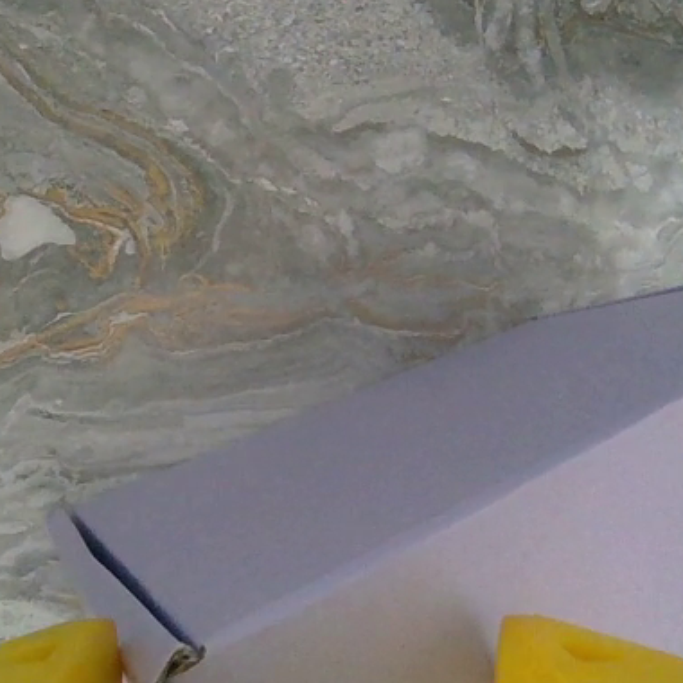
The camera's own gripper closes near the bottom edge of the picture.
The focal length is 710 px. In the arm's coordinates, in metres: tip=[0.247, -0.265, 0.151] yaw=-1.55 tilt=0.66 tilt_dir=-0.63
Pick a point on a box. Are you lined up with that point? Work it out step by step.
Box: at (635, 468)
Spot straight below the gripper: (308, 658)
Offset right in the picture ~ 0.061 m
Offset up in the picture ~ 0.024 m
Picture right, in the arm's axes = (cos(yaw), sin(yaw)) = (cos(-1.55), sin(-1.55)) = (0.021, -1.000)
Picture up, in the arm's axes = (-sin(yaw), cos(yaw)) = (1.000, 0.021)
Move = offset right * picture right + offset up * picture up = 0.061 * (0.021, -1.000) + 0.024 * (1.000, 0.021) = (0.025, -0.060) m
New position = tip + move = (0.247, -0.265) + (0.025, -0.060) = (0.272, -0.325) m
Length of the move = sqrt(0.025**2 + (-0.060)**2) = 0.065 m
Lined up (within 0.02 m)? 0.065 >= 0.02, so no
